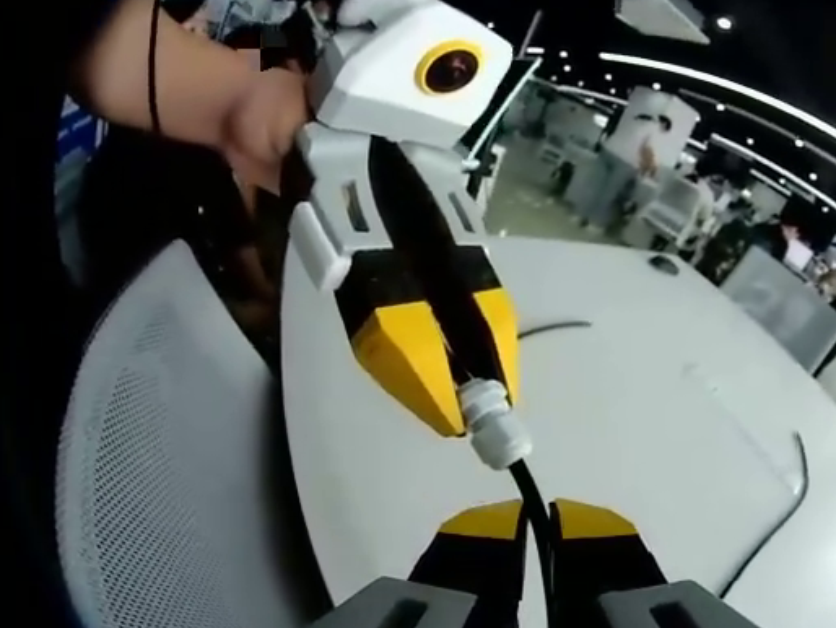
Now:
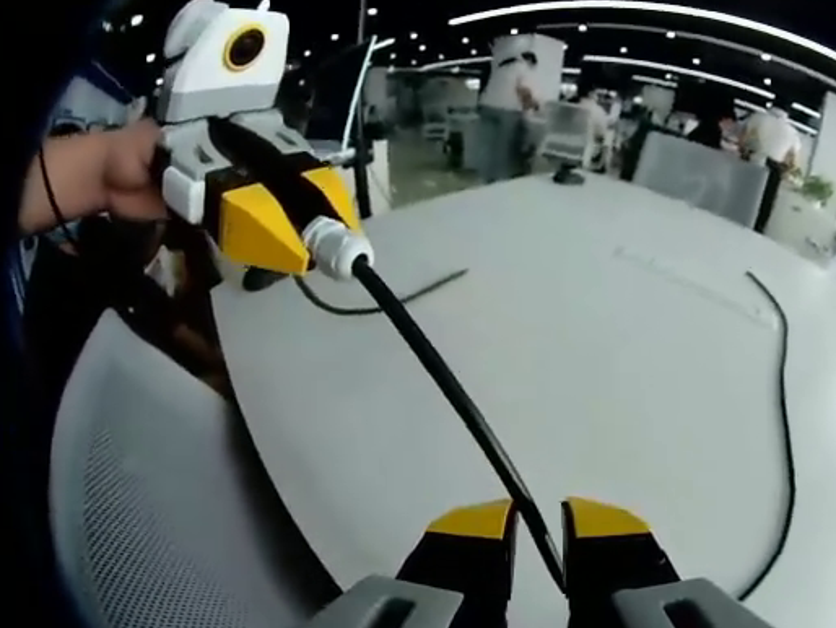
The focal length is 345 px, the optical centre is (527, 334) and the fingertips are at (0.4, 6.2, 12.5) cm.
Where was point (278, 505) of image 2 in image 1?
[294, 506]
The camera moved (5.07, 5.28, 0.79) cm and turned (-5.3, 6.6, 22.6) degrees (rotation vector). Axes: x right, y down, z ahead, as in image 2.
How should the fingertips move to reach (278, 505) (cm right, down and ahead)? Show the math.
In image 1: (294, 506)
Lens distortion: too large to triangulate
Depth ≈ 19.9 cm
Right of the camera ≈ -20.1 cm
Down from the camera ≈ 13.8 cm
Offset = (right, down, depth) - fingertips = (-20.1, 13.8, 19.9) - (0.4, 6.2, 12.5) = (-20.5, 7.6, 7.4) cm
Between the fingers? no
